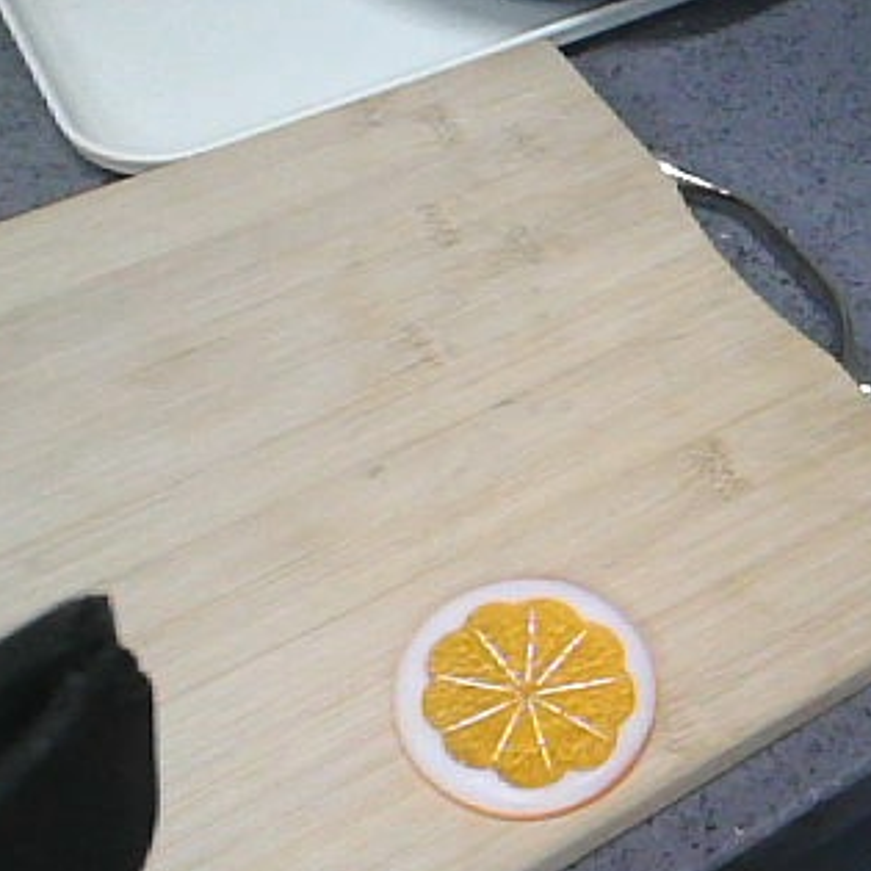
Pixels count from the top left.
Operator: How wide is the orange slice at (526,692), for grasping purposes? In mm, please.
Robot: Approximately 58 millimeters
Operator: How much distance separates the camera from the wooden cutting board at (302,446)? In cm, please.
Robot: Approximately 35 centimeters
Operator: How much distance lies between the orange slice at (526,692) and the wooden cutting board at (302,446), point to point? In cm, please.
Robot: Approximately 9 centimeters
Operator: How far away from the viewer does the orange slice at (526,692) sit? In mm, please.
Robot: Approximately 304 millimeters
